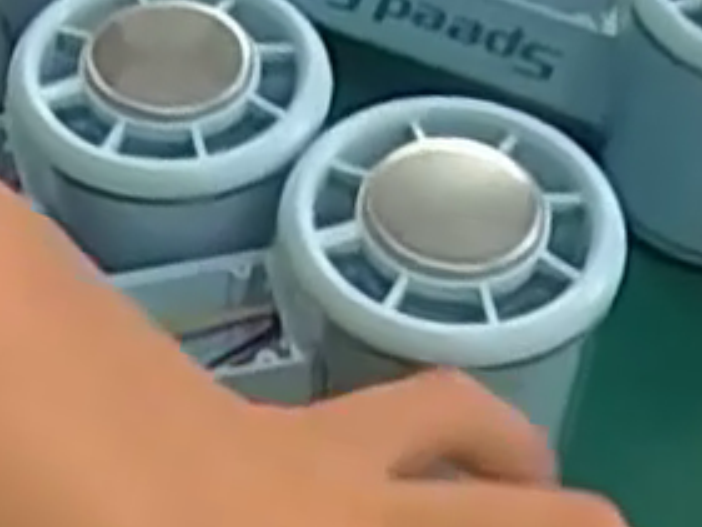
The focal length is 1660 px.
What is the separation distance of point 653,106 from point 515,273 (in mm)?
74

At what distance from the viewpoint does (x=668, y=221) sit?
34.9cm

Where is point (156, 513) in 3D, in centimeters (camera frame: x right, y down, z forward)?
(-2.2, 2.8, 18.6)

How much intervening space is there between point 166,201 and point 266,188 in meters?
0.017

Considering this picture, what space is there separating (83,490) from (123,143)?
0.115 meters

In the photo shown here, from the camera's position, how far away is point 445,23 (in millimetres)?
355

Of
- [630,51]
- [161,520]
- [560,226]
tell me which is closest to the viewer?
[161,520]

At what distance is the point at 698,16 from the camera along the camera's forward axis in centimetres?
31.9

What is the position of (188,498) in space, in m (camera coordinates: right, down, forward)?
(-0.019, 0.027, 0.190)

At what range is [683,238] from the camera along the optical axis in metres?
0.350

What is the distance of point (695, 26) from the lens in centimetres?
31.8

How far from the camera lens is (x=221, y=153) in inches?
11.28

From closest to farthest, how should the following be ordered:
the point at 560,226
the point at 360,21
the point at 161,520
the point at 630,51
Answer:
the point at 161,520
the point at 560,226
the point at 630,51
the point at 360,21

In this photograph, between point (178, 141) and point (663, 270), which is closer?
point (178, 141)

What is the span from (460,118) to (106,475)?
5.01 inches

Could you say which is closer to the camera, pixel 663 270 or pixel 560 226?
pixel 560 226

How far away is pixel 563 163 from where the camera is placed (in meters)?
0.287

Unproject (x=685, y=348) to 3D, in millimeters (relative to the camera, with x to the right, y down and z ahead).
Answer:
(70, 18, 353)

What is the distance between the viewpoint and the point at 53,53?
1.007ft

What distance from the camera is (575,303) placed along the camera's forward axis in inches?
10.64

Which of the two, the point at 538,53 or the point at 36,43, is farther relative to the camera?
the point at 538,53

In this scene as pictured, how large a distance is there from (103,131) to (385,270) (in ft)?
0.187

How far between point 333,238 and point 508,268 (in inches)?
1.16
